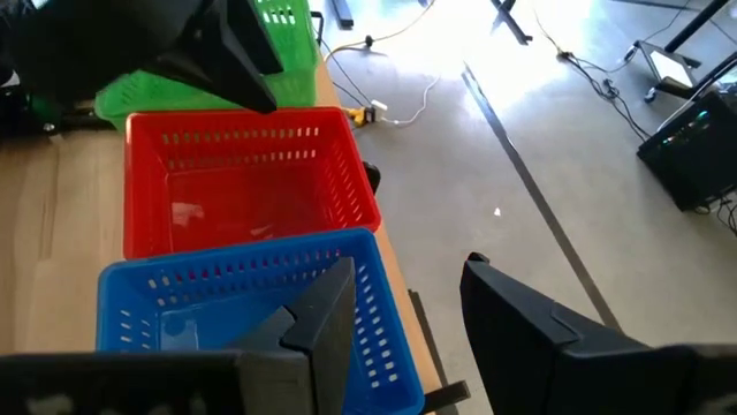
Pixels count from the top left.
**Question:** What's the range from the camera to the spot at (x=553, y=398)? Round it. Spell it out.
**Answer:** Six centimetres.

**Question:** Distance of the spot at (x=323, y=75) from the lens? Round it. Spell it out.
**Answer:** Forty-five centimetres.

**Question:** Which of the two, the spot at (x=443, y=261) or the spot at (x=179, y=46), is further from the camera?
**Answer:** The spot at (x=443, y=261).

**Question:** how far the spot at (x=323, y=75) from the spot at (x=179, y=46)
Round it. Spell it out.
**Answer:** Thirty centimetres.

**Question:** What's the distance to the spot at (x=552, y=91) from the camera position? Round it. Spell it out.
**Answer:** Two hundred fifty-seven centimetres.

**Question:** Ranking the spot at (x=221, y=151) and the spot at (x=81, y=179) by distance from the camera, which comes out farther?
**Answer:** The spot at (x=81, y=179).

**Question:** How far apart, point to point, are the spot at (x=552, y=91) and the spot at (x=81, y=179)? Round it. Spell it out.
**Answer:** Two hundred seventy-five centimetres.

